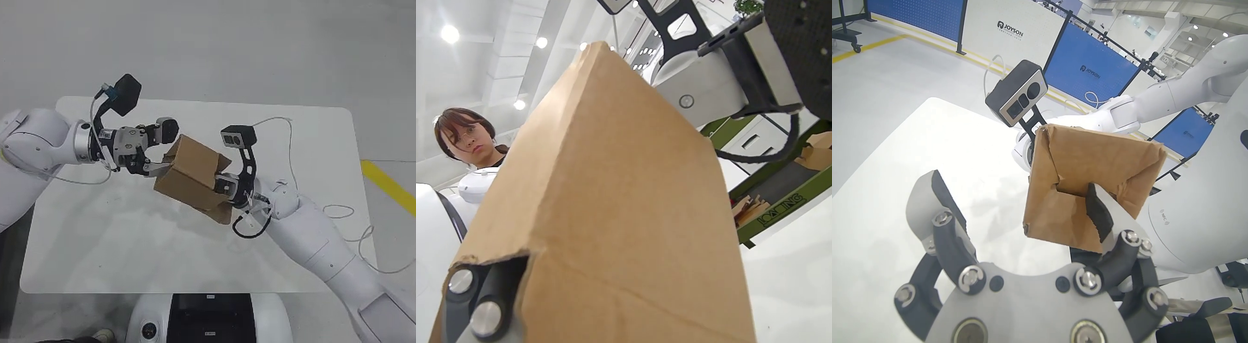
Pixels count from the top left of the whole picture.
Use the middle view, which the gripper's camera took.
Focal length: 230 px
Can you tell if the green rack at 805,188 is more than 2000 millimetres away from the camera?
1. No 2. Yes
1
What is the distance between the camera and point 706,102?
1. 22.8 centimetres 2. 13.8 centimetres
2
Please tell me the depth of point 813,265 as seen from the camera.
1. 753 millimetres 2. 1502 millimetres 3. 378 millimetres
3
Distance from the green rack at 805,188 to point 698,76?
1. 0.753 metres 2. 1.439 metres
1
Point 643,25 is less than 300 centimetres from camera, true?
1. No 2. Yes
1
